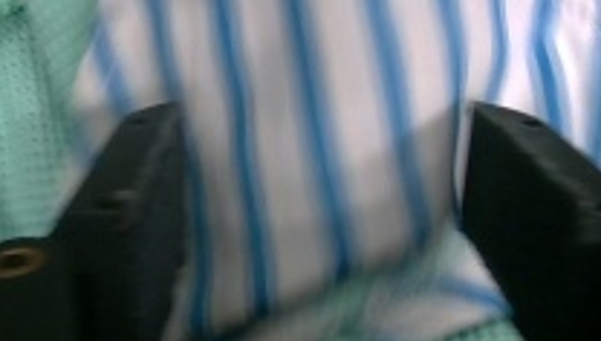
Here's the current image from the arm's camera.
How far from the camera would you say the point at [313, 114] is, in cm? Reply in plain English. Looking through the camera, the point at [313, 114] is about 11.3 centimeters away.
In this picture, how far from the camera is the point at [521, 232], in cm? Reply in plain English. By my estimate, the point at [521, 232] is 8.4 centimeters from the camera.
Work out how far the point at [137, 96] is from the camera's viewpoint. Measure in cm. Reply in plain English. Measured from the camera, the point at [137, 96] is 10.0 centimeters away.
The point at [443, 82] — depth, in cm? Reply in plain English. The point at [443, 82] has a depth from the camera of 10.0 centimeters.
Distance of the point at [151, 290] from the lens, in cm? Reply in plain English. In this image, the depth of the point at [151, 290] is roughly 7.7 centimeters.
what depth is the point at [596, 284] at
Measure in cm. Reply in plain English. The camera sees the point at [596, 284] at a depth of 7.3 centimeters.
